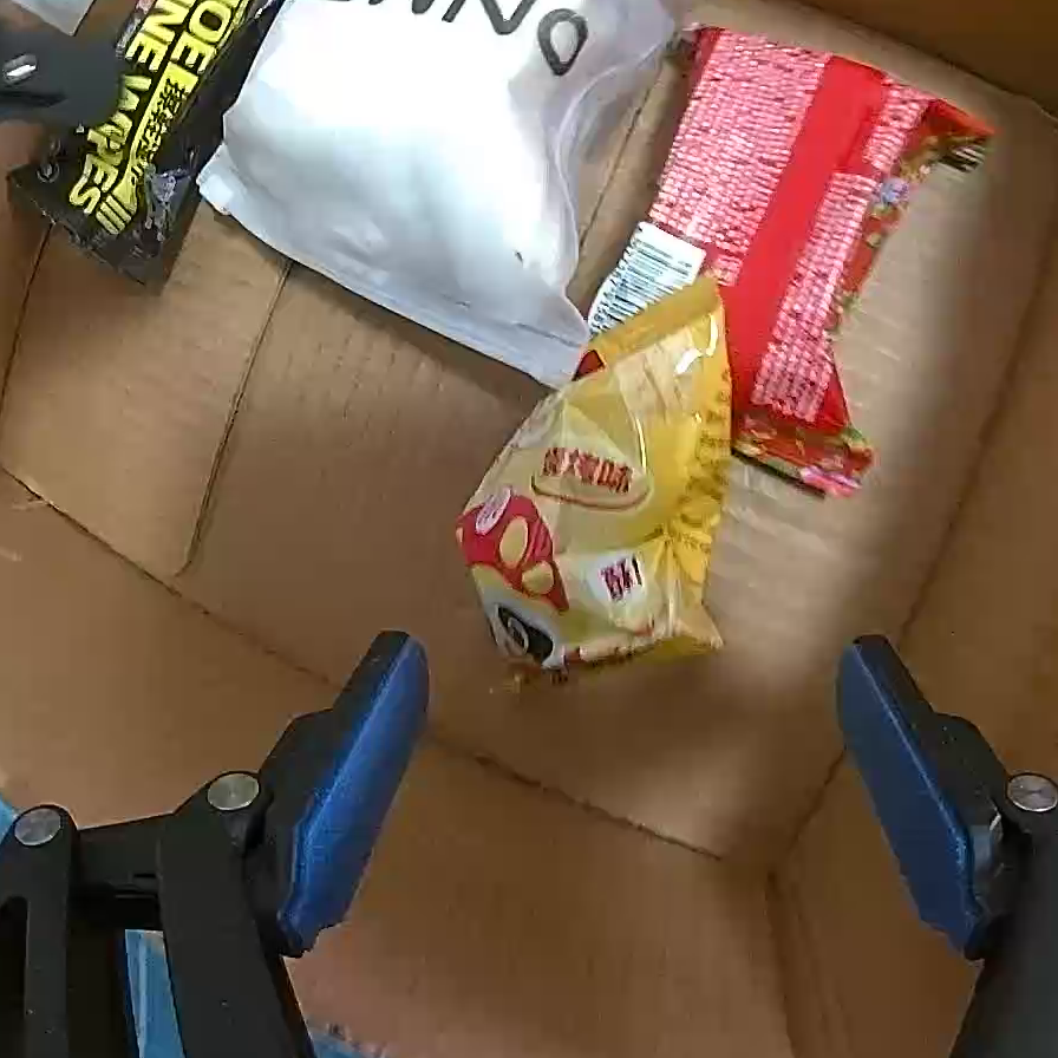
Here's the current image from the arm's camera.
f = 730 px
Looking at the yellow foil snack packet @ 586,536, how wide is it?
53 millimetres

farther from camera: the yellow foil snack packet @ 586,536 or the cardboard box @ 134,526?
the cardboard box

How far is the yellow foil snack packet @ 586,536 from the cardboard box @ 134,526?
183 millimetres

